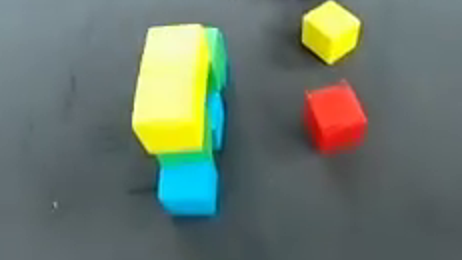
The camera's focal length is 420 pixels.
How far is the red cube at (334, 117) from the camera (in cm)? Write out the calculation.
Actual size ≈ 3.7 cm
Endpoints: (307, 125), (363, 110)
Apparent size = √((363 - 307)² + (125 - 110)²) = 58 px
Distance from the camera = focal length × actual size / apparent size = 420 × 3.7 / 58 = 26.8 cm
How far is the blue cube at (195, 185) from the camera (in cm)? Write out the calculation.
Actual size ≈ 3.5 cm
Endpoints: (159, 185), (217, 185)
Apparent size = 217 - 159 = 58 px
Distance from the camera = focal length × actual size / apparent size = 420 × 3.5 / 58 = 25.3 cm
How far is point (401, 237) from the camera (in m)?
0.260
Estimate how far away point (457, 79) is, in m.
0.309
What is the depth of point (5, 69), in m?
0.313
